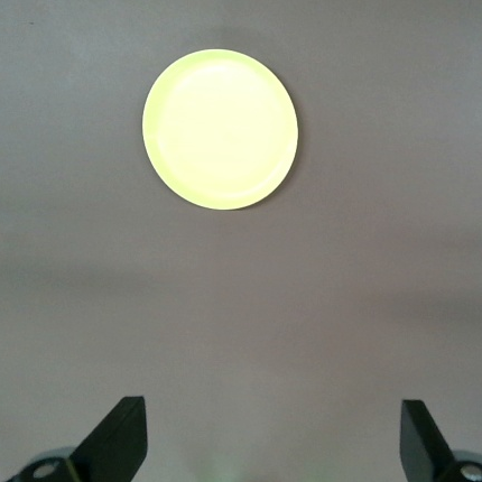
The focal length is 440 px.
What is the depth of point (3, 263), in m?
0.584
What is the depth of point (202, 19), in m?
0.496
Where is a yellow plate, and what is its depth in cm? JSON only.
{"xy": [220, 132], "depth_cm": 52.8}
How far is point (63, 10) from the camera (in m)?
0.495
